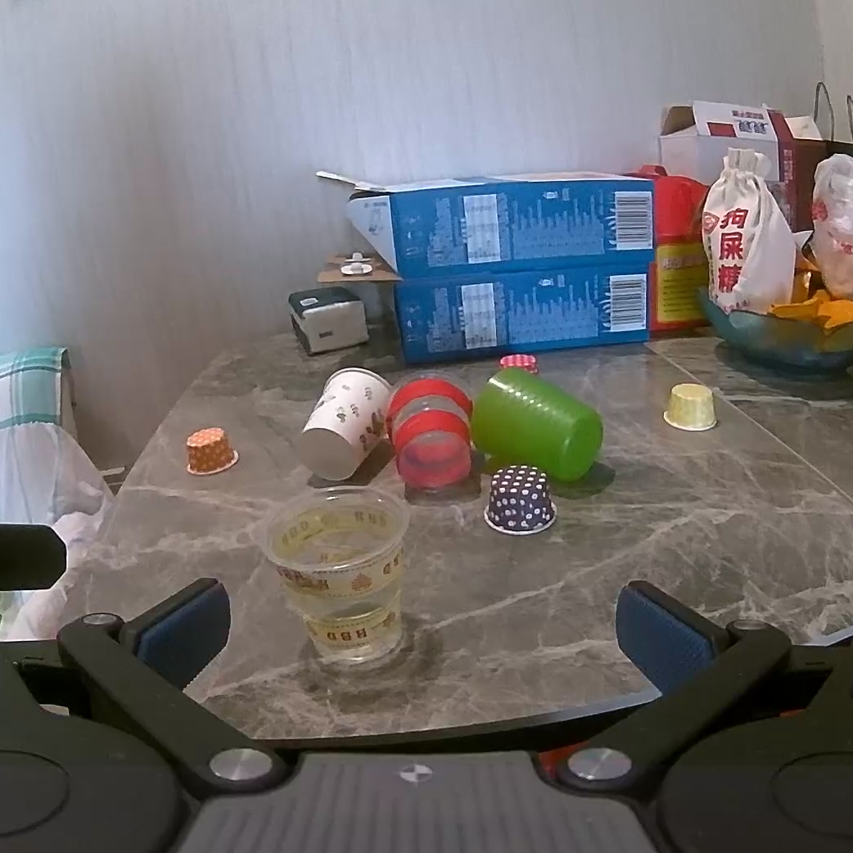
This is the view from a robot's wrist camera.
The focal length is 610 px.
Q: If the white paper cup at [347, 424] and the small yellow cup at [692, 402] traded places, would the white paper cup at [347, 424] then be on the right or left of the small yellow cup at [692, 402] in the photo?
A: right
Q: Dragging the small yellow cup at [692, 402] to the left in the image: away from the centre or toward the centre?
A: toward the centre
Q: Making a two-panel strip of the green cup at [524, 421] and the white paper cup at [347, 424] arranged as they are in the photo, which panel goes on the left, the white paper cup at [347, 424] or the green cup at [524, 421]?
A: the white paper cup
